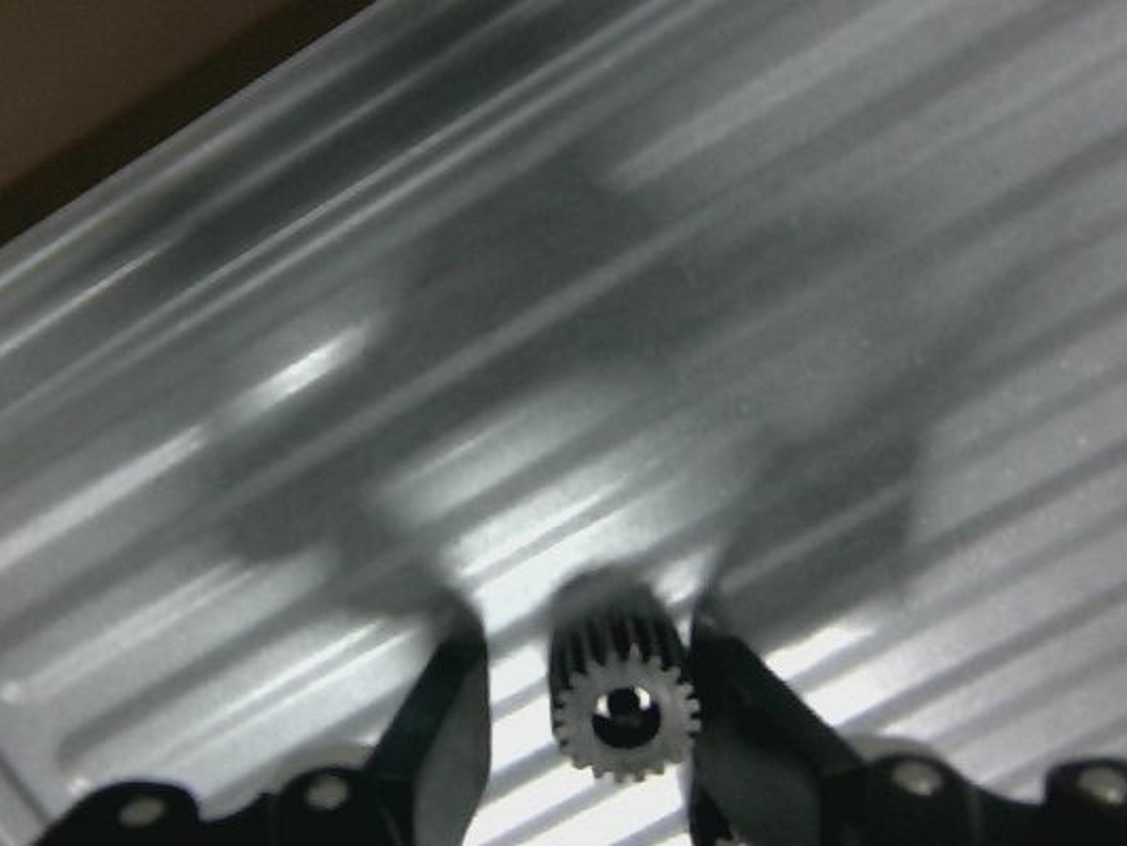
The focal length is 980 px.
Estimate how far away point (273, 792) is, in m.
0.11
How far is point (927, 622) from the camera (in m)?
0.15
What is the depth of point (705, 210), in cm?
14.0
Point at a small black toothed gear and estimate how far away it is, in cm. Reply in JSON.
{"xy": [622, 696], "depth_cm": 15.2}
